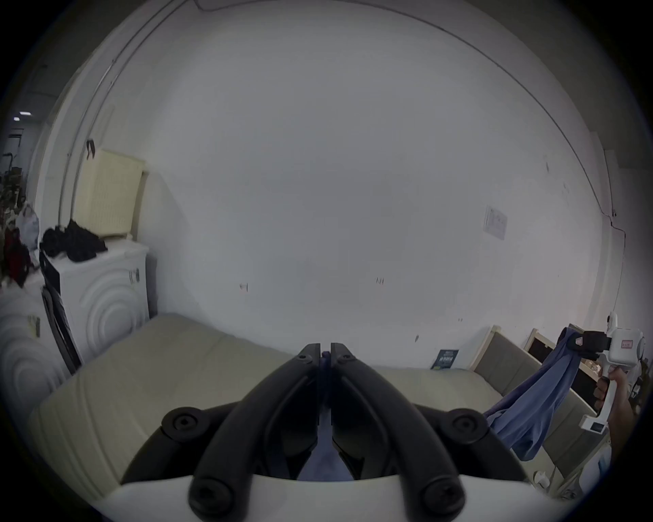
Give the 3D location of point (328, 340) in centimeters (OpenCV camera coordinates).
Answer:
(0.6, 41.5, 96.8)

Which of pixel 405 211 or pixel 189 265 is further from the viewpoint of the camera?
pixel 189 265

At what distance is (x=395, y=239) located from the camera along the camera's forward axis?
852 mm

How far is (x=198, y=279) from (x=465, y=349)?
65.77 inches

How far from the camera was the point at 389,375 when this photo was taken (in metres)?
0.89

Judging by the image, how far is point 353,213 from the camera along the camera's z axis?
857 mm

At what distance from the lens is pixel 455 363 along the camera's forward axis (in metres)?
0.91

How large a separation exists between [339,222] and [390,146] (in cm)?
45.6

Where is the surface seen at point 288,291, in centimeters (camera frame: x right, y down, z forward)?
(-19.1, 14.8, 94.9)

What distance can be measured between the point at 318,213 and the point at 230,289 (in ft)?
2.09

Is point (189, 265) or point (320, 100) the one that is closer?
point (320, 100)

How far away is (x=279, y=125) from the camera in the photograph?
32.38 inches

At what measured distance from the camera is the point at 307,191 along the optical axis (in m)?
0.86

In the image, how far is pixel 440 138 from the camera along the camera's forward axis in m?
0.74

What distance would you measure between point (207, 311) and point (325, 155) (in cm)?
112.3

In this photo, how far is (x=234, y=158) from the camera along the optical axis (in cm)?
87.2

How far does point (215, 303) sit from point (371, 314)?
2.943ft

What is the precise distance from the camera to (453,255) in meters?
0.83

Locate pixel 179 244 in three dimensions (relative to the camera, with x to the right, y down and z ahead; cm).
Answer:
(-93.0, -11.2, 99.2)

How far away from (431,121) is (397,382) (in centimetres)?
137.0
